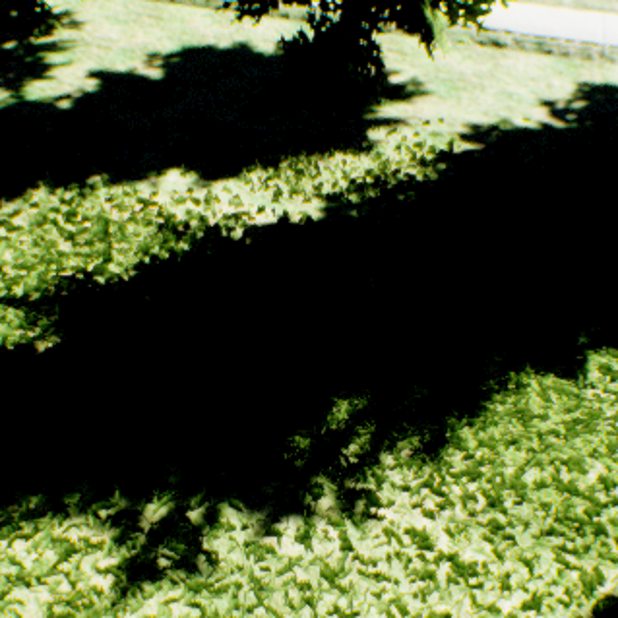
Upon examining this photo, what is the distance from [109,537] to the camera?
3.42 meters

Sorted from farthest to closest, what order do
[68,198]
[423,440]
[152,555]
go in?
[68,198]
[423,440]
[152,555]

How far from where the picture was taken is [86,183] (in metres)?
6.79

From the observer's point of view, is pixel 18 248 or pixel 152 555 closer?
pixel 152 555

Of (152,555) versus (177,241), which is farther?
(177,241)

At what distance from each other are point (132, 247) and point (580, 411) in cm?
411

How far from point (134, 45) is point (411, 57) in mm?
4221

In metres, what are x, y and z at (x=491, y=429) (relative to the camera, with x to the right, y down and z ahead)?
(1.25, 0.85, 4.25)

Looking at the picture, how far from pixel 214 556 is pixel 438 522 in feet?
4.50

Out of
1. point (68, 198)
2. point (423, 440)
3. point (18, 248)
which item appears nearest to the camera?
point (423, 440)

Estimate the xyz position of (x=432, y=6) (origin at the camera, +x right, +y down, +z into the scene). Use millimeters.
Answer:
(1493, -3607, 8265)

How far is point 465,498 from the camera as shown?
373 cm

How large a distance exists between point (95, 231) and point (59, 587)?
3614 millimetres

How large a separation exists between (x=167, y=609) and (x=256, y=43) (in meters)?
9.00

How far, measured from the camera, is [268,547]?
343 cm

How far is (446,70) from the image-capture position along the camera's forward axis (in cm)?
962

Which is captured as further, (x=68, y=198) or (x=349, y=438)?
(x=68, y=198)

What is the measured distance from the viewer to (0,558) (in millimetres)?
3258

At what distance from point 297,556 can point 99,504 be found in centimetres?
126

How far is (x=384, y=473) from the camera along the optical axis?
13.0 feet

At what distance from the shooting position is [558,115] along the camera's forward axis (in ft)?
28.5

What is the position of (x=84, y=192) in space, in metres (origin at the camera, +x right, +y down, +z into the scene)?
(-2.41, -1.18, 6.76)

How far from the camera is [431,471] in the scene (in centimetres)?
392
